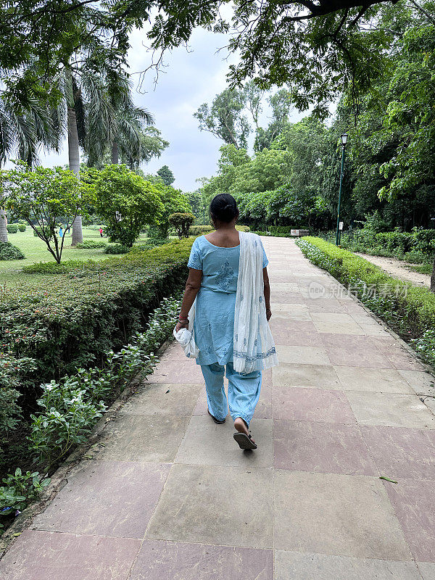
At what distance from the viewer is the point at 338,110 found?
61.5ft

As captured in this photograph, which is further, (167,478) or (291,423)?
(291,423)

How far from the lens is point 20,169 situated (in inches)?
468

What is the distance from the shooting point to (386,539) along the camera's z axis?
1.78m

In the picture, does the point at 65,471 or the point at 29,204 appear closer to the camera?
the point at 65,471

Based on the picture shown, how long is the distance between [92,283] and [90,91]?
2014 centimetres

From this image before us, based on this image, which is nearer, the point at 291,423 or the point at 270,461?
the point at 270,461

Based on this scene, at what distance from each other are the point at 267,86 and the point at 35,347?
7.38 m

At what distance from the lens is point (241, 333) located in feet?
8.11

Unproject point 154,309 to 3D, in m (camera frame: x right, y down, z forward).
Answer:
(-0.89, 0.28, 5.15)

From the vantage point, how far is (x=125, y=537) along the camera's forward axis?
70.4 inches

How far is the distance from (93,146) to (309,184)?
46.1 feet

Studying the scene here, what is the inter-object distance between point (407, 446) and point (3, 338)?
2940 mm

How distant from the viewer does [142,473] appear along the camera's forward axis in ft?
7.40

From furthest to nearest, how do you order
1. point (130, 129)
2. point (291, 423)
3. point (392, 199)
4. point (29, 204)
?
point (130, 129) > point (29, 204) > point (392, 199) > point (291, 423)

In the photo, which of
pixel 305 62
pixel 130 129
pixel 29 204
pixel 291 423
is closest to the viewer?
pixel 291 423

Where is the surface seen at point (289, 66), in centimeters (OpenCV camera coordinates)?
(143, -444, 733)

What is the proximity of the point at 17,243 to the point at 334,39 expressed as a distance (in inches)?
941

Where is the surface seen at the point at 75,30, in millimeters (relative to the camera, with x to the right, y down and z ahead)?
(-2123, -3883, 5527)

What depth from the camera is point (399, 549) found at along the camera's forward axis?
1732 mm

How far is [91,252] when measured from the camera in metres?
18.2

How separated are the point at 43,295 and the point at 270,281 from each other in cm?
646

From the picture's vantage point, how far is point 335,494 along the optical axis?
208cm
